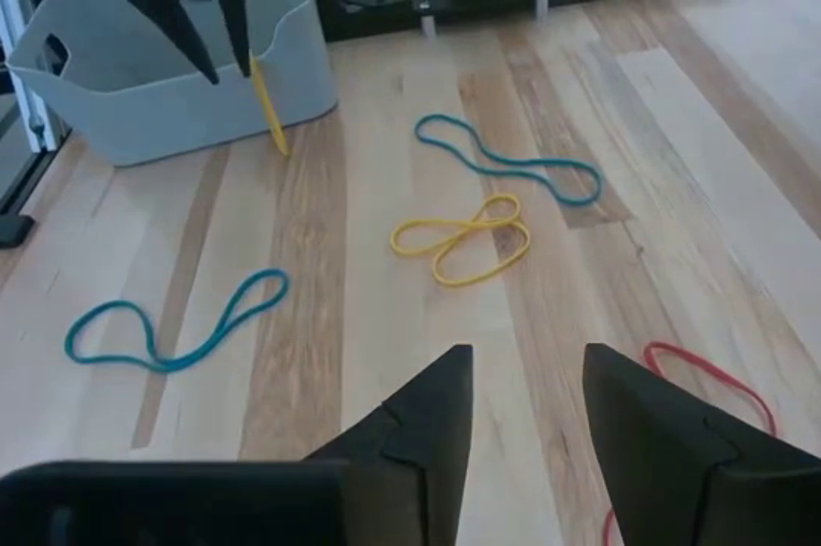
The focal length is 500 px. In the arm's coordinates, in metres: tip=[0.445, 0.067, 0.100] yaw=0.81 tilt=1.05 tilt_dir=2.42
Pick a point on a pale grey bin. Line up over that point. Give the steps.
Pale grey bin: at (133, 96)
Spot straight below the gripper: (529, 506)
Offset right in the picture ≈ -0.245 m
Offset up in the picture ≈ 0.238 m
Picture right, in the arm's axes = (cos(yaw), sin(yaw)) = (cos(0.81), sin(0.81)) = (0.689, 0.724)
Picture up, in the arm's axes = (-sin(yaw), cos(yaw)) = (-0.724, 0.689)
Move = offset right × picture right + offset up × picture up = -0.245 × (0.689, 0.724) + 0.238 × (-0.724, 0.689) = (-0.341, -0.013) m
Target = tip + move = (0.445, 0.067) + (-0.341, -0.013) = (0.104, 0.054) m
Distance to move = √((-0.341)² + (-0.013)²) = 0.341 m
Lined up before moving (within 0.02 m)? 0.341 ≥ 0.02, so no
